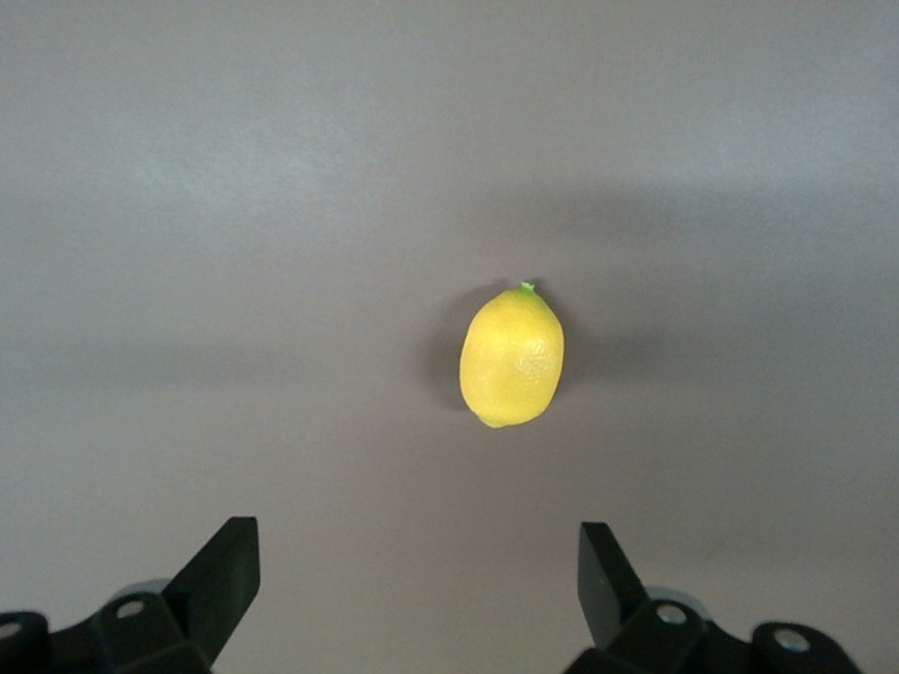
Q1. How much left-right adjustment before the fingers are lined up with the lemon? Round it.
A1. Right: 4 cm

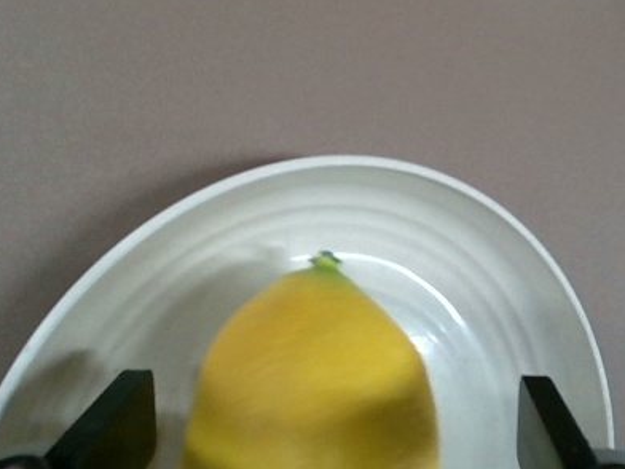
Q2. How much left-right adjustment before the fingers are lined up with the plate at (472, 287)? Round it.
A2. Right: 4 cm

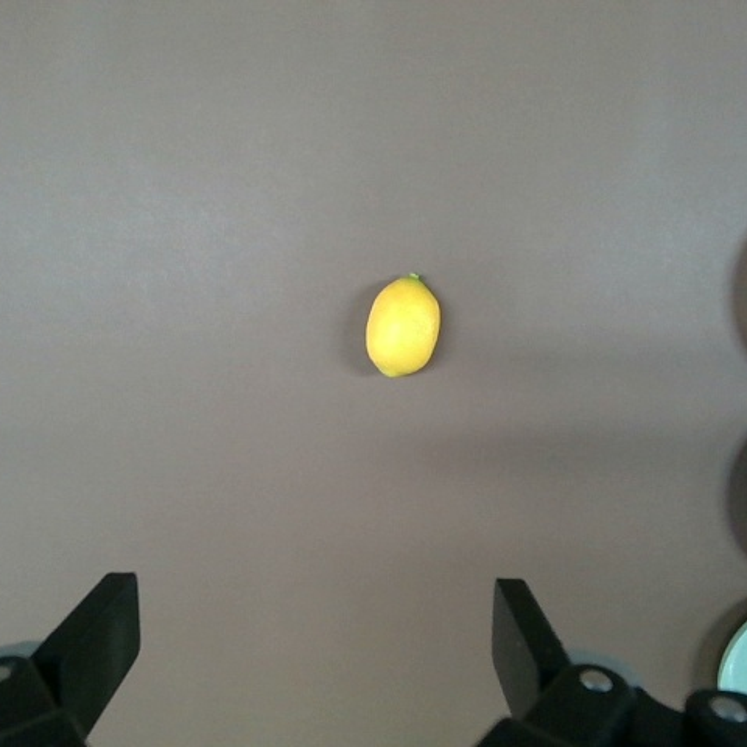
Q3. How much left-right adjustment before the fingers are lined up with the lemon? Round it.
A3. Right: 5 cm

